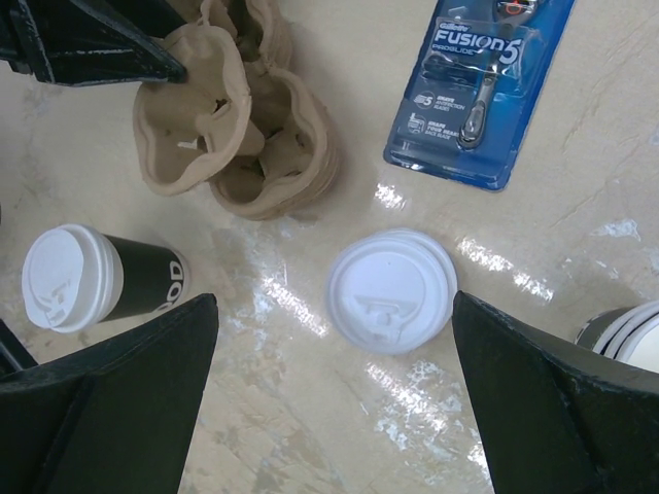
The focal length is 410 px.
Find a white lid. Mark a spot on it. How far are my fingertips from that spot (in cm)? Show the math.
Where the fingertips would meet: pixel (333, 302), depth: about 14.9 cm
White lid: pixel (72, 268), depth: about 30.4 cm
Forward = object depth - fingertip depth = 30.4 - 14.9 = 15.5 cm
Right of the fingertips: about -20.0 cm
Down from the fingertips: about -0.7 cm
Straight-line distance = sqrt(forward^2 + right^2 + down^2) = sqrt(15.5^2 + (-20.0)^2 + (-0.7)^2) = 25.3 cm
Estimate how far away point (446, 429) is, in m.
0.316
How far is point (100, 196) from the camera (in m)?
0.469
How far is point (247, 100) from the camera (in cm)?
23.9
